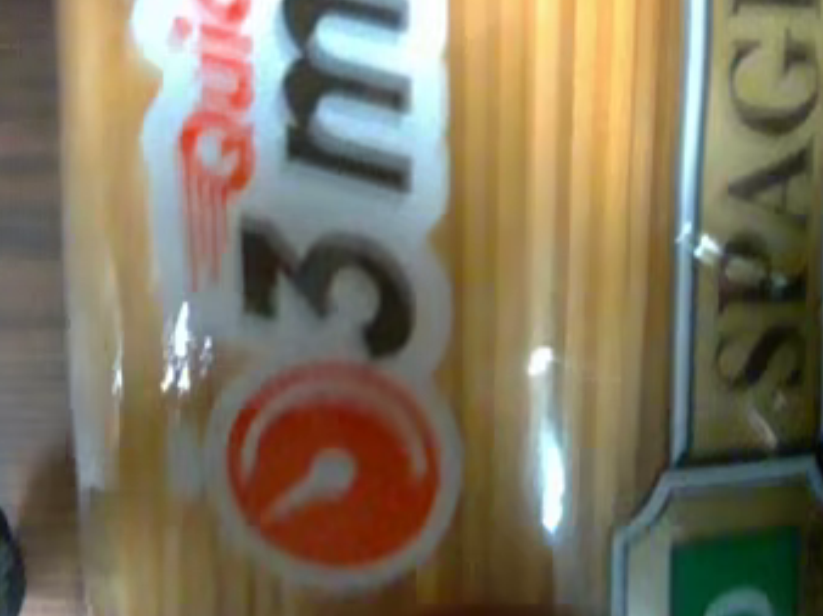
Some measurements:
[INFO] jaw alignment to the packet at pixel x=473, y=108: 5 mm to the right, then 57 mm up
